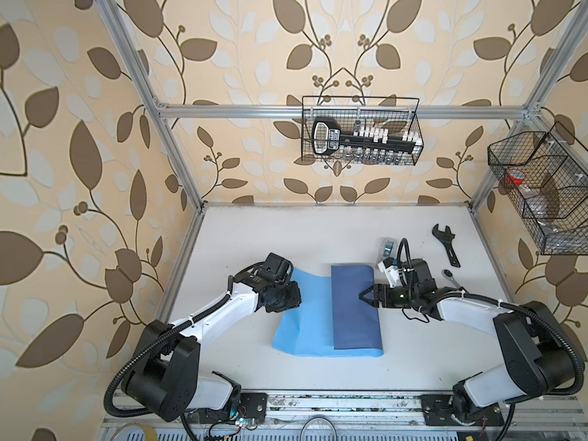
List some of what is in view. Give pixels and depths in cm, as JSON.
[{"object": "aluminium base rail", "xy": [298, 418], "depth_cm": 74.4}, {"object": "red handled ratchet wrench", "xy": [447, 273], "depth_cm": 100.2}, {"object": "black adjustable wrench", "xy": [446, 236], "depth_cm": 111.0}]
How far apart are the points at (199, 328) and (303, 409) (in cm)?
45.5
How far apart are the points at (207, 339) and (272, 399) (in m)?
0.404
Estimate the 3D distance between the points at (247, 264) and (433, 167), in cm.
78.3
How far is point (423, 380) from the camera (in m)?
0.805
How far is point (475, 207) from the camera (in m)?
1.233
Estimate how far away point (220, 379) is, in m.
0.648
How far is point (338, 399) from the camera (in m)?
0.774
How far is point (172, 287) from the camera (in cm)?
104.4
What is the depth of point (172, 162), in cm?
107.4
